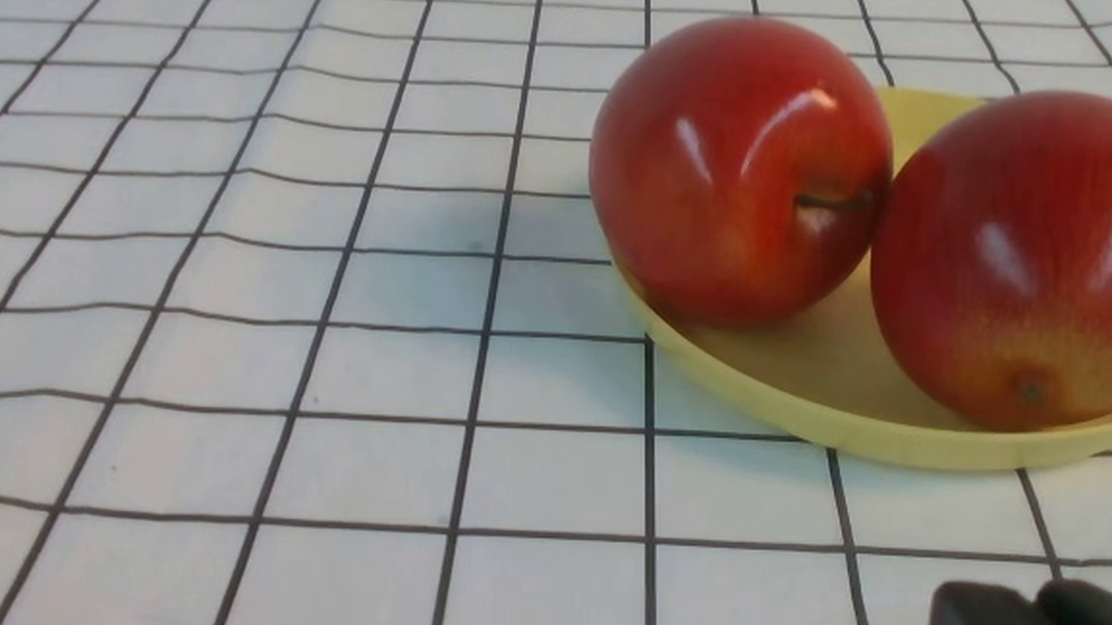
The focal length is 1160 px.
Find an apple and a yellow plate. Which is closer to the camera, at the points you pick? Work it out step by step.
Apple: pixel (740, 164), depth ≈ 29.3 cm
Yellow plate: pixel (817, 377), depth ≈ 33.4 cm
Depths: 29.3 < 33.4
Closer: apple
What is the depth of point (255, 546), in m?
0.288
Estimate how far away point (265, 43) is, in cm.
50.0
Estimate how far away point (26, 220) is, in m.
0.396
